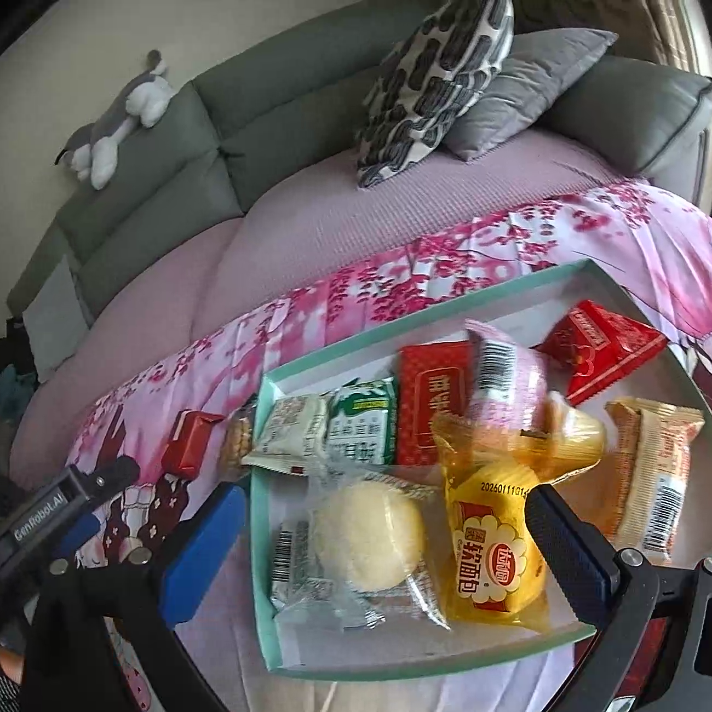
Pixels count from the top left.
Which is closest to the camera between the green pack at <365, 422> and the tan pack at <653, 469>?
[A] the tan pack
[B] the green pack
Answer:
[A] the tan pack
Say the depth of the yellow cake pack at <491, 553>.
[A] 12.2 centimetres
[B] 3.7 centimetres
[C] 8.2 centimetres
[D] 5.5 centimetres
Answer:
[A] 12.2 centimetres
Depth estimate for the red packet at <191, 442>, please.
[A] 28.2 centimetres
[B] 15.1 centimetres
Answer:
[A] 28.2 centimetres
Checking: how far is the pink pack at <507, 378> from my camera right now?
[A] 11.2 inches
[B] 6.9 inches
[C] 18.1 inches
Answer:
[B] 6.9 inches
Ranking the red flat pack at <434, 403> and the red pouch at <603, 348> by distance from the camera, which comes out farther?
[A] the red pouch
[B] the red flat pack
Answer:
[B] the red flat pack
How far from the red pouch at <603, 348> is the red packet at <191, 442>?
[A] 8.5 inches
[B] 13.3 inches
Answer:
[B] 13.3 inches
